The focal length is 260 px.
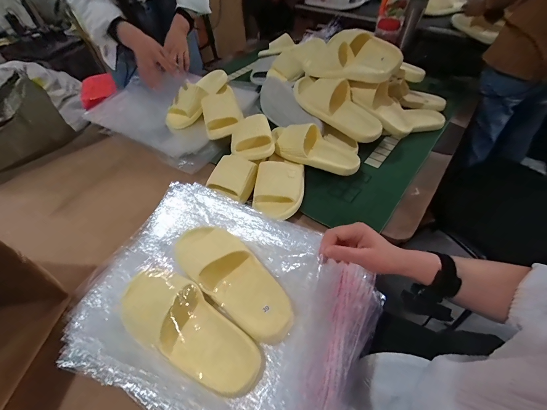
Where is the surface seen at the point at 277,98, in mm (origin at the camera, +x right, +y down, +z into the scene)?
(13, -321, 785)

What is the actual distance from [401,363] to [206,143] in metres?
0.699

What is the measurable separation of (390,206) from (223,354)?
0.459 m

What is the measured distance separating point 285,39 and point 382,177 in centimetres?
70.4

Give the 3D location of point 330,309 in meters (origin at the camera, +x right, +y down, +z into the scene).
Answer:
(0.094, 0.172, 0.430)

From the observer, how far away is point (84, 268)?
1.728 ft

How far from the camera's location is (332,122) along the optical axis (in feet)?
2.264

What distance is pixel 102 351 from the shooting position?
15.11 inches

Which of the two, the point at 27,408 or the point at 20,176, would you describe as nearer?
the point at 27,408

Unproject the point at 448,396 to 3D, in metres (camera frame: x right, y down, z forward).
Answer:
(0.173, 0.190, 0.260)

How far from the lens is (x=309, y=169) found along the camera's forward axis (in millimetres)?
654

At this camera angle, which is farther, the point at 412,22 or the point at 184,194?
the point at 412,22

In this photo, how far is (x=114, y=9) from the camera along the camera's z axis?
78.7 centimetres

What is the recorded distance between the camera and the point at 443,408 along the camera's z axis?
0.839ft

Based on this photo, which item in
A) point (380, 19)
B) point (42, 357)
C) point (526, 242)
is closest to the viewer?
point (42, 357)

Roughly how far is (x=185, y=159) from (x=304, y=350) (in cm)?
57.6

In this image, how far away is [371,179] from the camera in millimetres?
671

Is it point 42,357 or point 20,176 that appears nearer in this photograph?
point 42,357

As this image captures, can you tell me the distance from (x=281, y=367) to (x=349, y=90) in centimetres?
67.9

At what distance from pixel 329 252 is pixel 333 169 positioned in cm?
29.4

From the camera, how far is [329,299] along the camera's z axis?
0.438 meters

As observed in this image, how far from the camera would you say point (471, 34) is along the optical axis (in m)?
1.116

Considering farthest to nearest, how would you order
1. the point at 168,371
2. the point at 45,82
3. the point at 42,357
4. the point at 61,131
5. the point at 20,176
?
1. the point at 45,82
2. the point at 61,131
3. the point at 20,176
4. the point at 42,357
5. the point at 168,371
